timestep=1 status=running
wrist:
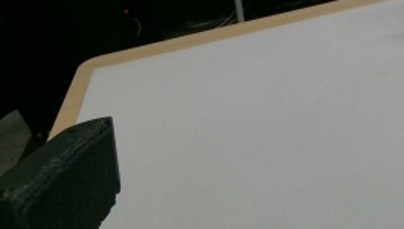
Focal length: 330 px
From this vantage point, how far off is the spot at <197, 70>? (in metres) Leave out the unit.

0.352

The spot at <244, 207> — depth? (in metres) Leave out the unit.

0.196

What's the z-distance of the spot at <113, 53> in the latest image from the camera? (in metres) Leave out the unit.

0.446

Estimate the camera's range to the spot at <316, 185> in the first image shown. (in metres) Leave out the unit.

0.193

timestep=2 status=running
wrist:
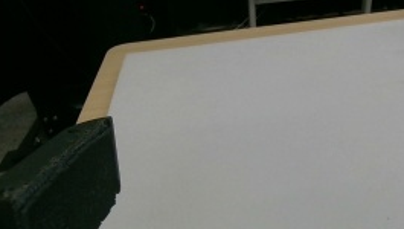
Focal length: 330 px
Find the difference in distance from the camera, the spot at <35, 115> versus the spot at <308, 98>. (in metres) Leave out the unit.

1.196

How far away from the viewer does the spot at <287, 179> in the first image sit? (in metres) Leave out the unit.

0.203

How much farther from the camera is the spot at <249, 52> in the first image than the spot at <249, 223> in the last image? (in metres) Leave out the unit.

0.166

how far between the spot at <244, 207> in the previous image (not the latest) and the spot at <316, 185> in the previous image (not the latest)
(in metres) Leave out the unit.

0.045

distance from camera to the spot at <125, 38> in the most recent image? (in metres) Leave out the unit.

1.395

